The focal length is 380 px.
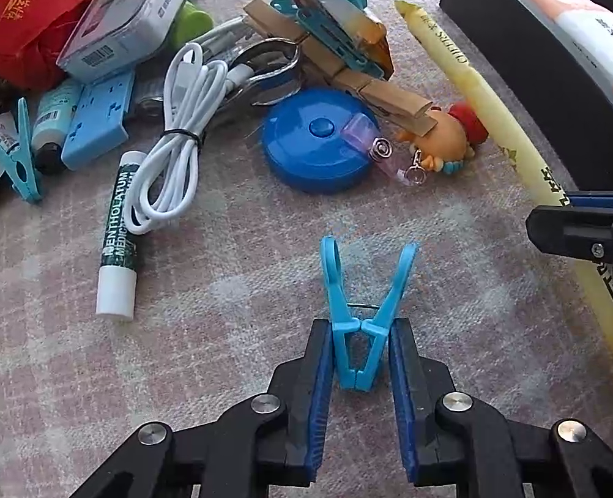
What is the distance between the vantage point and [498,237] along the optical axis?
0.14 meters

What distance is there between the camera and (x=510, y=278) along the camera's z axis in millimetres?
138

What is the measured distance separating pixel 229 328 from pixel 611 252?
0.13 m

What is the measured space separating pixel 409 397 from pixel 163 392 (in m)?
0.09

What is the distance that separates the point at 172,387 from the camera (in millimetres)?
126

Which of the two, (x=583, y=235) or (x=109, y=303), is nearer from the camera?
(x=583, y=235)

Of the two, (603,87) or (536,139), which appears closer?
(603,87)

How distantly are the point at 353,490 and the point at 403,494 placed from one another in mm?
18

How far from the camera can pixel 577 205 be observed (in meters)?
0.12

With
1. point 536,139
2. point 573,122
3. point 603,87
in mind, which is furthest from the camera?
point 536,139

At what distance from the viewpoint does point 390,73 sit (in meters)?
0.17

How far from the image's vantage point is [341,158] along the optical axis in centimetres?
14.3

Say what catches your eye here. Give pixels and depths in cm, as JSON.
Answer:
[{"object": "light blue clothes peg", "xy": [363, 307], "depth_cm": 13.2}, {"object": "straw pack", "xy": [467, 74], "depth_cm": 13.4}, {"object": "container", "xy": [531, 62], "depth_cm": 15.2}]

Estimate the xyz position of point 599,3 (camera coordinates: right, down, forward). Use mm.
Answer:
(252, -220, 202)

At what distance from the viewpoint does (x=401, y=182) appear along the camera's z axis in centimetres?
14.5

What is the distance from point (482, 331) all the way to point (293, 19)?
165mm

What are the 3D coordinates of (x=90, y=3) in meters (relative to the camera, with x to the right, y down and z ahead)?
(-0.141, -0.145, 0.167)

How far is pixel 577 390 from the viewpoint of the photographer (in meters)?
0.12
